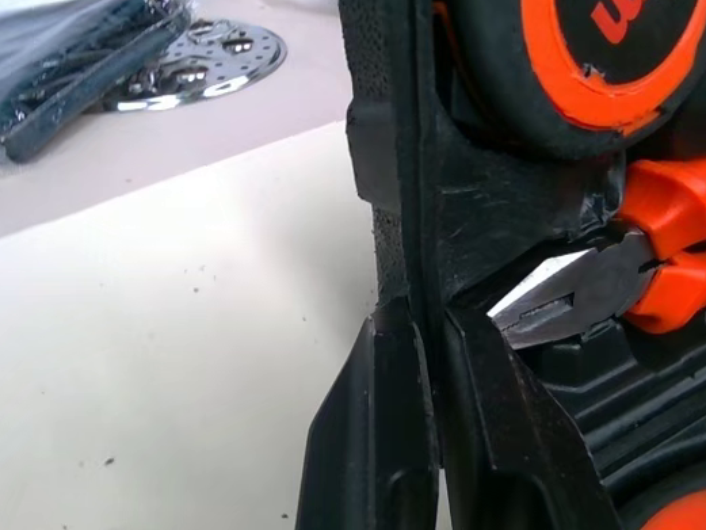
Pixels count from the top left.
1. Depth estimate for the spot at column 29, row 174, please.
0.291 m
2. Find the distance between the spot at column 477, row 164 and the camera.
0.096 m
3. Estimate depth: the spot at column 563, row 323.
0.117 m
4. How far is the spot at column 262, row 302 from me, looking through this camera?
0.194 m
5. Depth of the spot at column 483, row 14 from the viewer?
0.073 m
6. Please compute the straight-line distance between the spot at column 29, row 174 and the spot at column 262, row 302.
0.180 m
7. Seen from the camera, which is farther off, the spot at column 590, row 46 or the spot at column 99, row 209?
the spot at column 99, row 209
